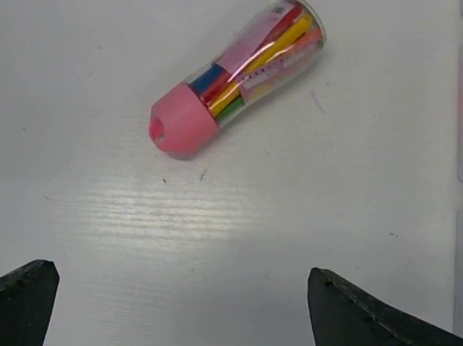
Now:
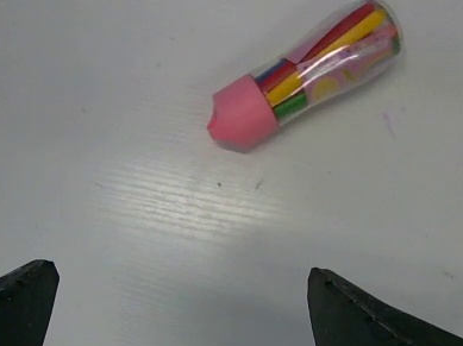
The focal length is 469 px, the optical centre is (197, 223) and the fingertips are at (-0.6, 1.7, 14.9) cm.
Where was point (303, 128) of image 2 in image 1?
[241, 124]
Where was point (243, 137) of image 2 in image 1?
[185, 142]
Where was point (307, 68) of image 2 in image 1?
[243, 77]
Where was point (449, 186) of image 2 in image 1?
[383, 153]
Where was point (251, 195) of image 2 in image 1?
[197, 187]
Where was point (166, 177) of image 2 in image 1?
[112, 182]
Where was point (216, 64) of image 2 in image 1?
[152, 75]
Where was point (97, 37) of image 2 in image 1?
[30, 59]
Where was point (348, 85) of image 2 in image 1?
[280, 82]
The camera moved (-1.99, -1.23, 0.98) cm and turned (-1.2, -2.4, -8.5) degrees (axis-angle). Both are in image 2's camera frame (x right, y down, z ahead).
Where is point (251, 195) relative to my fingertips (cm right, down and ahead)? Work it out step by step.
Same point in image 1: (197, 187)
Lens distortion: small
Corrected for the turn = (197, 187) rotated by (1.2, 2.4, 8.5) degrees = (223, 179)
Parallax in x = 223 - 251 = -28 px
Pixels from centre = 223 - 197 = 26 px
Depth = (focal length * move right - pixels from centre * move ahead) / parallax = (469 * (-1.99) - 26 * 0.98) / (-28) = (-933.31 - 25.48) / (-28) = -958.79 / (-28) = 34.2 cm
Right of the camera = (x - centre x) * depth / focal length = (251 - 197) * 34.2 / 469 = 3.9 cm
Down from the camera = (y - centre y) * depth / focal length = (195 - 223) * 34.2 / 469 = -2.0 cm
From the fingertips = (right, down, depth) - fingertips = (3.9, -2.0, 34.2) - (-0.6, 1.7, 14.9) = (4.5, -3.7, 19.3) cm
Is that point where the fingertips would close? no
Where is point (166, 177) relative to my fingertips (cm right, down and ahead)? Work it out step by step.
Same point in image 1: (112, 182)
Lens distortion: small
Corrected for the turn = (112, 182) rotated by (1.2, 2.4, 8.5) degrees = (140, 162)
Parallax in x = 140 - 166 = -26 px
Pixels from centre = 140 - 197 = -57 px
Depth = (focal length * move right - pixels from centre * move ahead) / parallax = (469 * (-1.99) - (-57) * 0.98) / (-26) = (-933.31 - (-55.86)) / (-26) = -877.45 / (-26) = 33.7 cm
Right of the camera = (x - centre x) * depth / focal length = (166 - 197) * 33.7 / 469 = -2.2 cm
Down from the camera = (y - centre y) * depth / focal length = (177 - 223) * 33.7 / 469 = -3.3 cm
From the fingertips = (right, down, depth) - fingertips = (-2.2, -3.3, 33.7) - (-0.6, 1.7, 14.9) = (-1.6, -5.0, 18.8) cm
Is that point where the fingertips would close? no
